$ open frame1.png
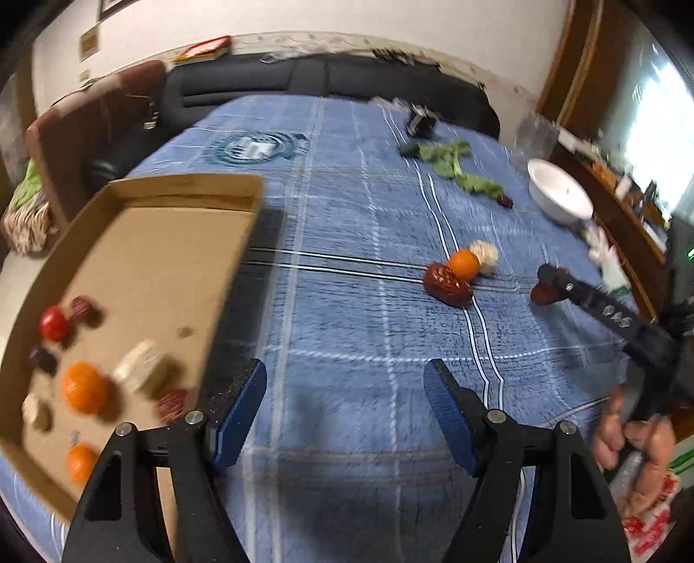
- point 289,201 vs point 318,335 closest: point 318,335
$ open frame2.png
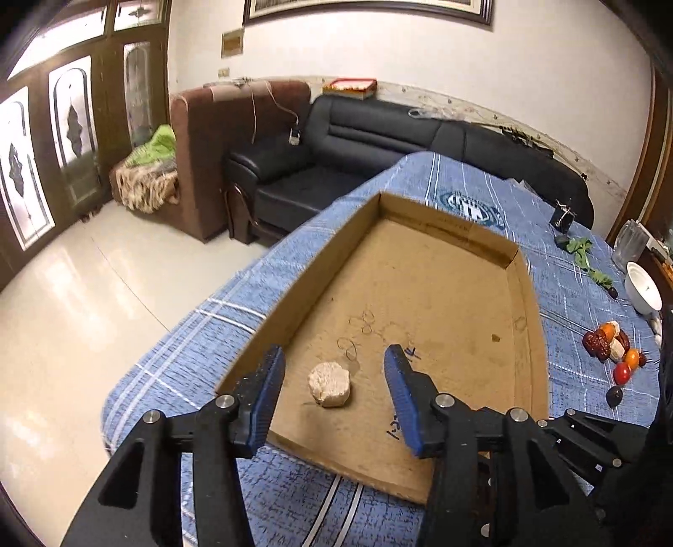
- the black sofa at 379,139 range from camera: 127.1 cm
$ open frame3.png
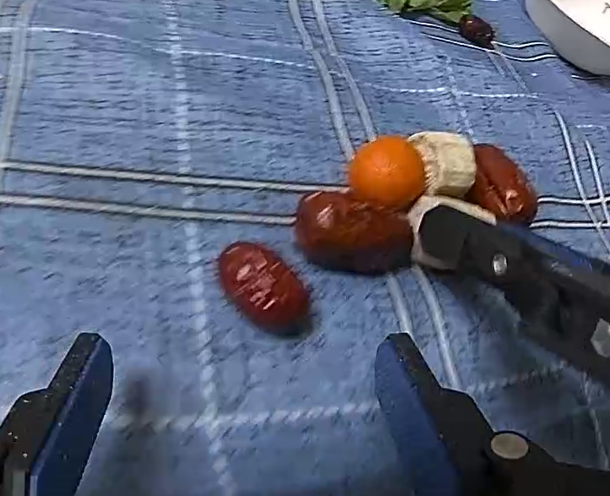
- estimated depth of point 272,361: 15.5 cm
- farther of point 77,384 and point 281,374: point 281,374
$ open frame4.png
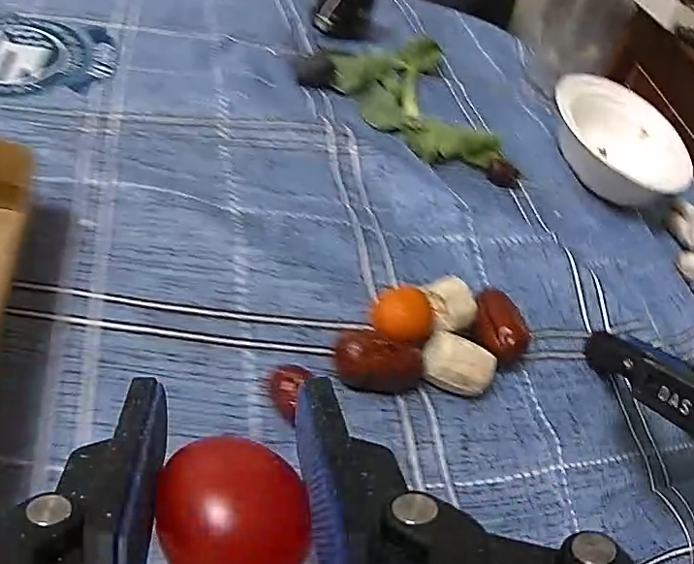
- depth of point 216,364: 25.2 cm
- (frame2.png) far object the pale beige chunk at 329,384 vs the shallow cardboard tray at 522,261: the shallow cardboard tray
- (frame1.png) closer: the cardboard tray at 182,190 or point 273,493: point 273,493
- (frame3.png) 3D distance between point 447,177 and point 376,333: 6.9 cm
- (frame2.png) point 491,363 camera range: 18.5 cm
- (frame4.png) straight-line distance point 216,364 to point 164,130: 16.8 cm
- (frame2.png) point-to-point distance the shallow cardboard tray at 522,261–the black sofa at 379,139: 128.0 cm
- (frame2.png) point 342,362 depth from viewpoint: 17.9 cm
